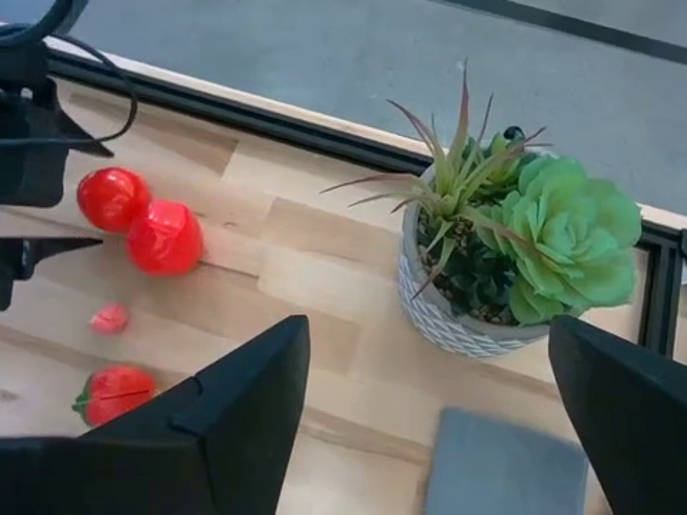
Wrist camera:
The gripper's remaining advance to be level with the potted plant is 5.7 inches.
Compared with the fingertips, the red fruit located at [112, 192] sits off to the side by 9.3 inches left.
The TCP must translate sideways to align with the red ball located at [163, 235], by 7.5 inches left.
